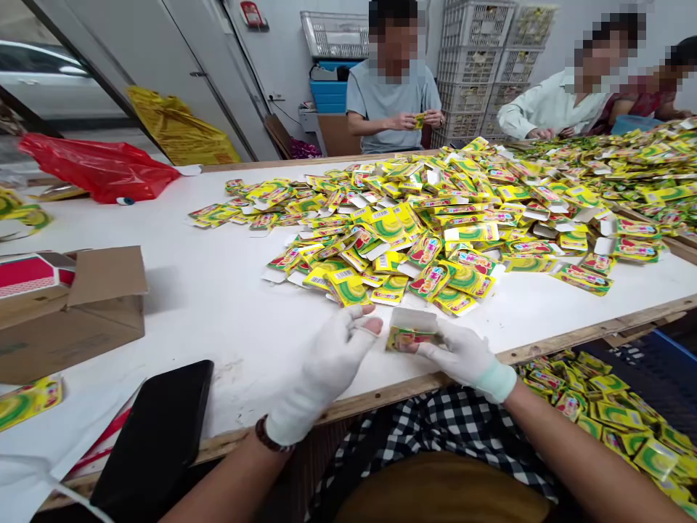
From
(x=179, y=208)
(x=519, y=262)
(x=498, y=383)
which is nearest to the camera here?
(x=498, y=383)

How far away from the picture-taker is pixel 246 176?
1.037m

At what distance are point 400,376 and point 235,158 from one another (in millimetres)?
2515

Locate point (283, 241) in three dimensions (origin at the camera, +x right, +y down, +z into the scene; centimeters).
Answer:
(-15.3, -6.8, 64.4)

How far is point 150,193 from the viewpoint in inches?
37.60

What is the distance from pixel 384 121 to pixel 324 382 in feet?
4.307

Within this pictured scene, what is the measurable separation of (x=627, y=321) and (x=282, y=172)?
1161 mm

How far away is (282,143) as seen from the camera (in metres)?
2.246

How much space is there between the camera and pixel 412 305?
1.398ft

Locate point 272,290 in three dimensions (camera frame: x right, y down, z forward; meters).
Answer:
(-0.143, 0.078, 0.516)

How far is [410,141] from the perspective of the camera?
1259 mm

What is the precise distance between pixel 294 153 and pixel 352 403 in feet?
9.025

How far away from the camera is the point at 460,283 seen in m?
0.391

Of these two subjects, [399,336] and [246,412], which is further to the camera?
[246,412]

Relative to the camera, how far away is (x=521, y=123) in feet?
2.929

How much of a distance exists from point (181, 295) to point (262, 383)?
0.994ft

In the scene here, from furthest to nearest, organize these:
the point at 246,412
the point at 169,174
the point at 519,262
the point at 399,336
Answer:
the point at 169,174 → the point at 519,262 → the point at 246,412 → the point at 399,336

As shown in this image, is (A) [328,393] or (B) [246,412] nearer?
(A) [328,393]

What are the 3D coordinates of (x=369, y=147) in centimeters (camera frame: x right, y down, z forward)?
(13.4, -90.0, 137.2)

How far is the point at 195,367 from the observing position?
0.409m

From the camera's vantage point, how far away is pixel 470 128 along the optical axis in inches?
87.05

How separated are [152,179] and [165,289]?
0.669 meters
